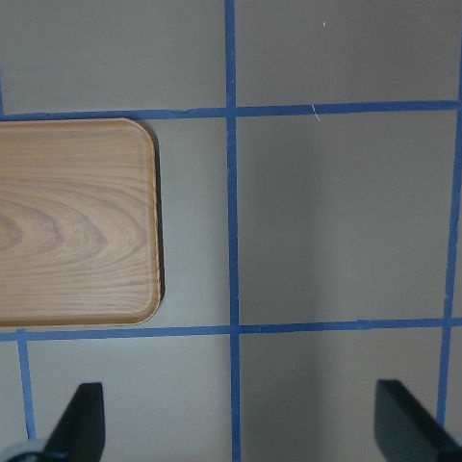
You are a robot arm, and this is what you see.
- up-down alignment to the tray @ (16, 221), tool frame: Up by 3 cm
- the tray @ (16, 221) L/R of the gripper: Left
- forward gap from the gripper tips along the gripper's axis to the tray @ (16, 221): 33 cm
